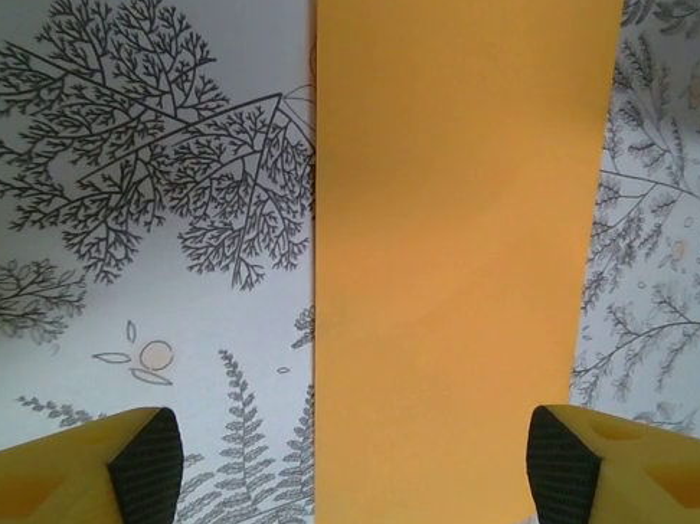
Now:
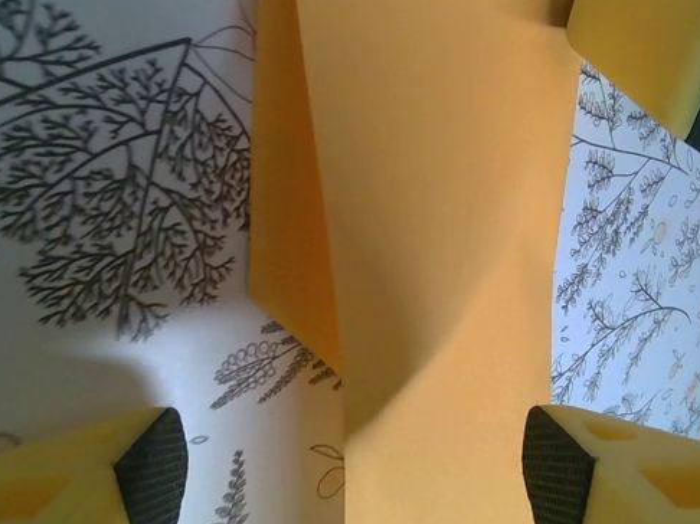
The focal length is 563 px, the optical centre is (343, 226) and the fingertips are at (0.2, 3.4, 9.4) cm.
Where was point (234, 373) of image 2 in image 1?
[307, 323]
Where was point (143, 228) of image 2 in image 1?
[250, 213]
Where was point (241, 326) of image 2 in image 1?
[312, 288]
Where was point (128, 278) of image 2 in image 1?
[240, 246]
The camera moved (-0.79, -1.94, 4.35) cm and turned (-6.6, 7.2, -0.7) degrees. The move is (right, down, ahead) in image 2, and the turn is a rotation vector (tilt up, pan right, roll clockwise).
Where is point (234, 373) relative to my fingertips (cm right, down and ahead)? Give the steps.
Same point in image 1: (307, 323)
Lens distortion: small
Without the rotation = (307, 323) rotated by (6.6, -7.2, 0.7) degrees = (235, 257)
Shift in y = 257 - 373 = -116 px
Pixels from centre = 257 - 226 = 31 px
Depth = (focal length * move down - pixels from centre * move ahead) / shift = (563 * (-1.94) - 31 * 4.35) / (-116) = (-1092.22 - 134.85) / (-116) = -1227.07 / (-116) = 10.6 cm
Right of the camera = (x - centre x) * depth / focal length = (234 - 343) * 10.6 / 563 = -2.1 cm
Down from the camera = (y - centre y) * depth / focal length = (373 - 226) * 10.6 / 563 = 2.8 cm
Offset = (right, down, depth) - fingertips = (-2.1, 2.8, 10.6) - (0.2, 3.4, 9.4) = (-2.3, -0.6, 1.2) cm
Would closing now pinch that exact spot? maybe
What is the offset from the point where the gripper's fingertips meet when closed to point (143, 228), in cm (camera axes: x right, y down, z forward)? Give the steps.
Same point in image 1: (250, 213)
Lens distortion: small
Without the rotation = (250, 213) rotated by (6.6, -7.2, 0.7) degrees = (175, 145)
Shift in y = 145 - 228 = -83 px
Pixels from centre = 145 - 226 = -81 px
Depth = (focal length * move down - pixels from centre * move ahead) / shift = (563 * (-1.94) - (-81) * 4.35) / (-83) = (-1092.22 - (-352.35)) / (-83) = -739.87 / (-83) = 8.9 cm
Right of the camera = (x - centre x) * depth / focal length = (143 - 343) * 8.9 / 563 = -3.2 cm
Down from the camera = (y - centre y) * depth / focal length = (228 - 226) * 8.9 / 563 = 0.0 cm
Offset = (right, down, depth) - fingertips = (-3.2, 0.0, 8.9) - (0.2, 3.4, 9.4) = (-3.4, -3.4, -0.5) cm
Would closing now pinch that exact spot? no
